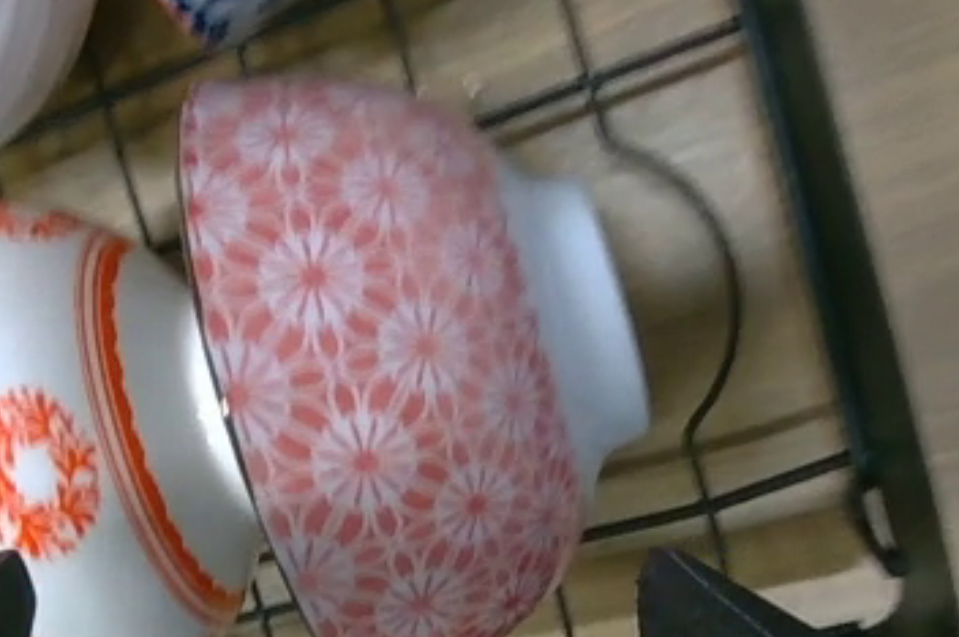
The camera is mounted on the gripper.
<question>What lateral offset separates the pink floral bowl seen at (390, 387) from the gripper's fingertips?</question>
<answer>About 0.9 cm right, I think.</answer>
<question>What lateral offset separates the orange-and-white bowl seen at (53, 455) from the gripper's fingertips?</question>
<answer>About 4.5 cm left, I think.</answer>
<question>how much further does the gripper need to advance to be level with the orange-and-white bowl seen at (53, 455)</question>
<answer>About 2.8 cm along the axis.</answer>
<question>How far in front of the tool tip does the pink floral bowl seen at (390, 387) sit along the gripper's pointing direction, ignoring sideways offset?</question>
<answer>Around 1.8 cm forward.</answer>
